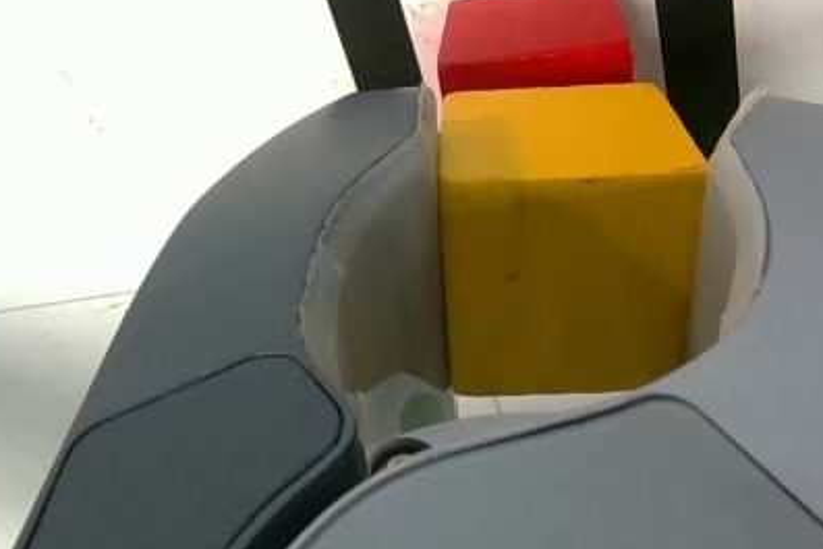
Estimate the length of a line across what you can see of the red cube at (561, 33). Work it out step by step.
Physical size ≈ 4.1 cm
Opposite edges: (439, 43), (630, 29)
Apparent size = √((630 - 439)² + (43 - 29)²) = 192 px
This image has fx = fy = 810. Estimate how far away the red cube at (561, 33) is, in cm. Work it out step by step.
Distance = focal length · physical size / apparent size = 810 · 4.1 / 192 = 17.3 cm
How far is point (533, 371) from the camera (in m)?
0.12
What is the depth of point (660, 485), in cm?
5.6
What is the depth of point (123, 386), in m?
0.07
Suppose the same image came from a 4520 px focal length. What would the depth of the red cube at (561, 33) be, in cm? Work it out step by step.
Distance = focal length · physical size / apparent size = 4520 · 4.1 / 192 = 96.5 cm
